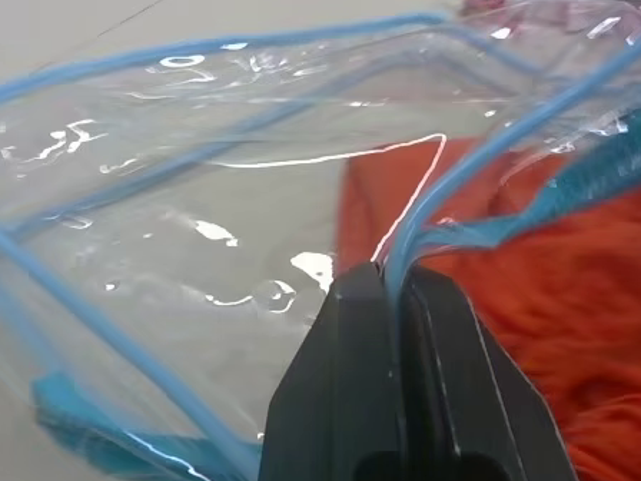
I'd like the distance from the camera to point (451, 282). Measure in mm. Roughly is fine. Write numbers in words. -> eighty-two millimetres
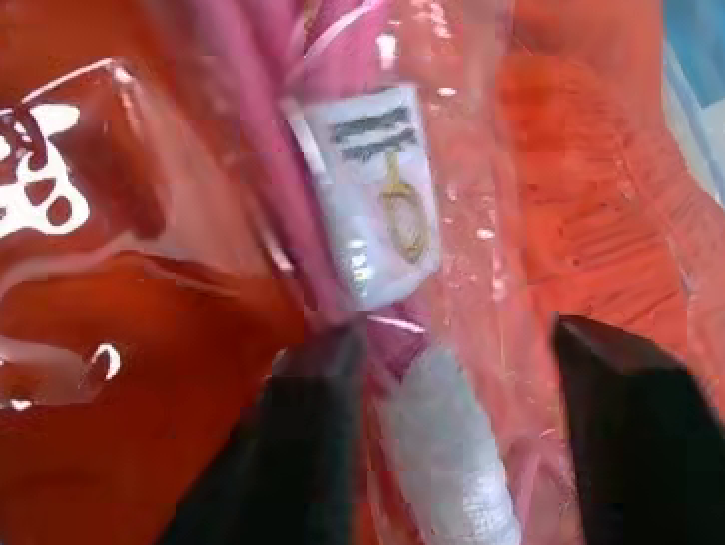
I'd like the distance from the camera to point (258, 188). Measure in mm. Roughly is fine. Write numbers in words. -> one hundred millimetres
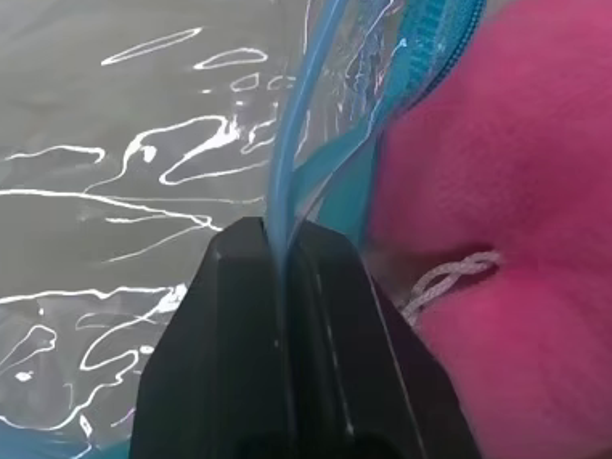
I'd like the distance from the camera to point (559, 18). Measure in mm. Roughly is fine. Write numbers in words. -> one hundred twenty millimetres
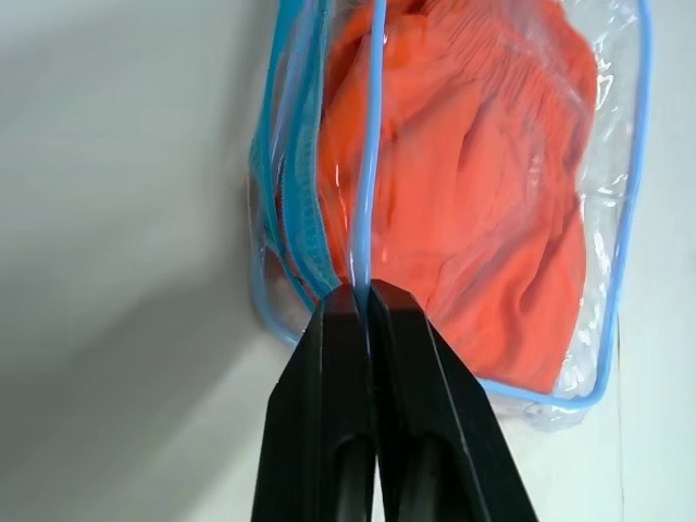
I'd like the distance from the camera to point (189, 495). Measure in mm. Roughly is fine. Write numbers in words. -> one hundred fifteen millimetres
